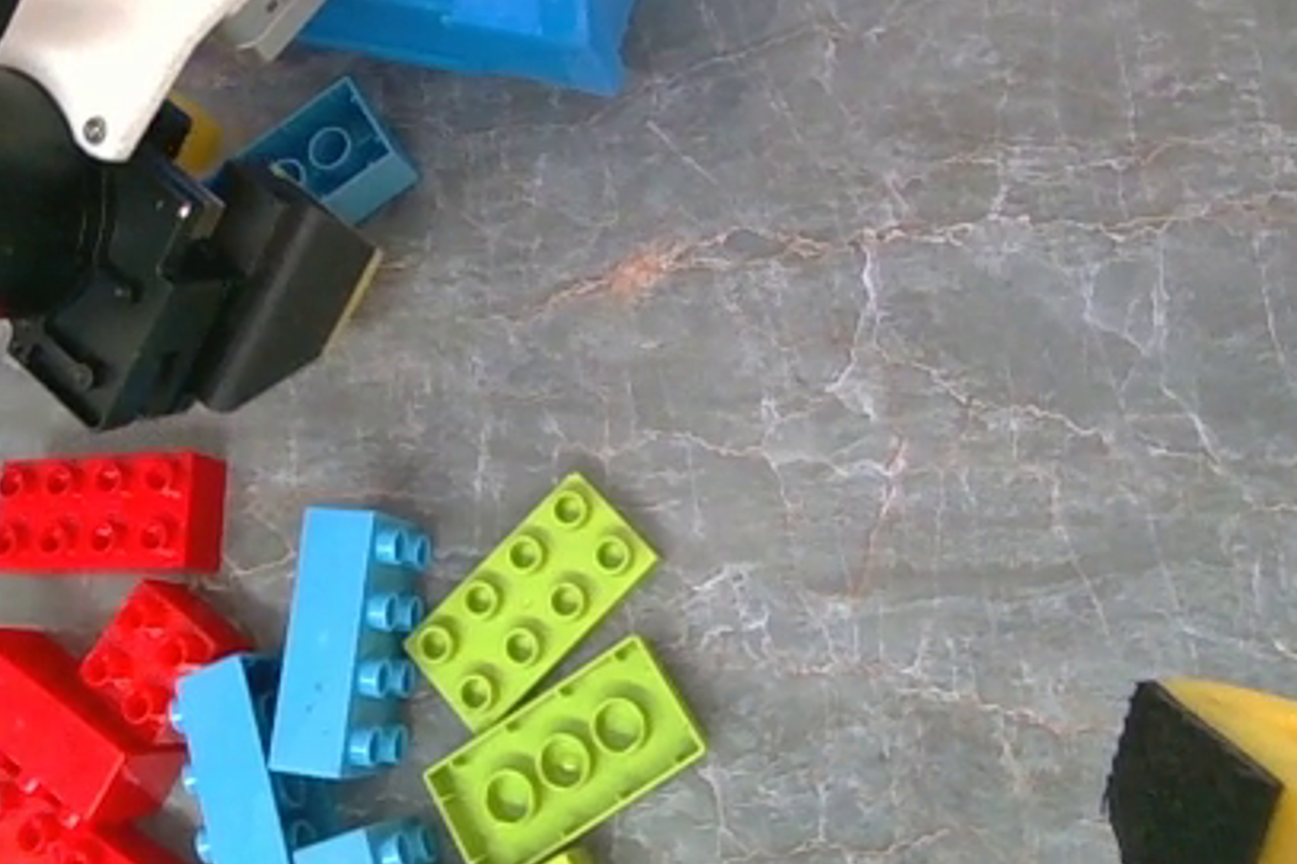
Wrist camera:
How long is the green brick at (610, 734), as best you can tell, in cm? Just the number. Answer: 6.5
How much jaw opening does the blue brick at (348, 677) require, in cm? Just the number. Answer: 3.0
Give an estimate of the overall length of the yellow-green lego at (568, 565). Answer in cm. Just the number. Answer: 6.3
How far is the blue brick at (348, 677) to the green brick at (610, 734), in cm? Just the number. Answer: 6.5
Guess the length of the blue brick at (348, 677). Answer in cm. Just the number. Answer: 6.2
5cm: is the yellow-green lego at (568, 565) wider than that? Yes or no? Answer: no
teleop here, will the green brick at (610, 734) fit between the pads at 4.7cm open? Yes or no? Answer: yes
